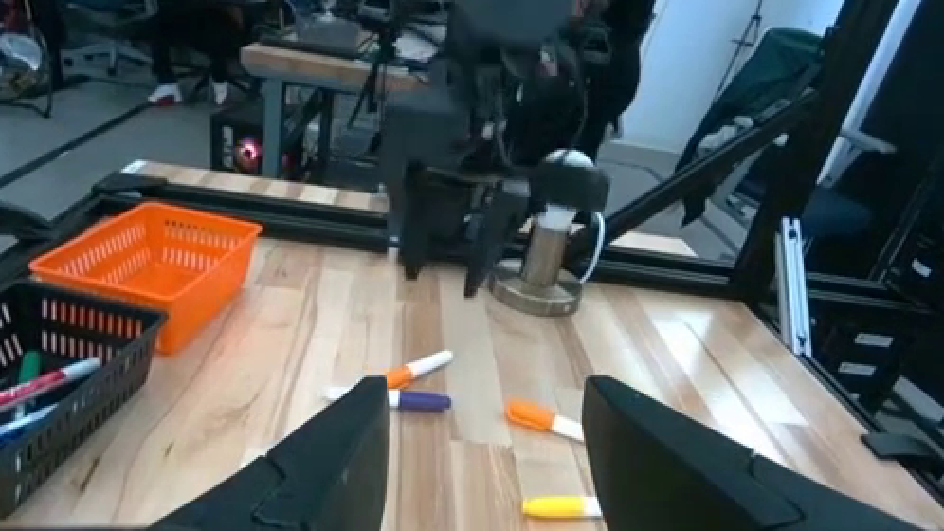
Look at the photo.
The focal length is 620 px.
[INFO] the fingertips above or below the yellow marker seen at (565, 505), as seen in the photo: Above.
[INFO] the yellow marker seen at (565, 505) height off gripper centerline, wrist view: Down 19.1 cm.
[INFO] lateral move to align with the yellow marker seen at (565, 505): Right 6.9 cm.
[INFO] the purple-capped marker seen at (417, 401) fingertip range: 33.5 cm.
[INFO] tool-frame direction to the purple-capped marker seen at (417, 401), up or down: Down.
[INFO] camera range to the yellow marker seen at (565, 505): 37.6 cm.
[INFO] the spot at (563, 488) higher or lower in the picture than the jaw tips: Lower.
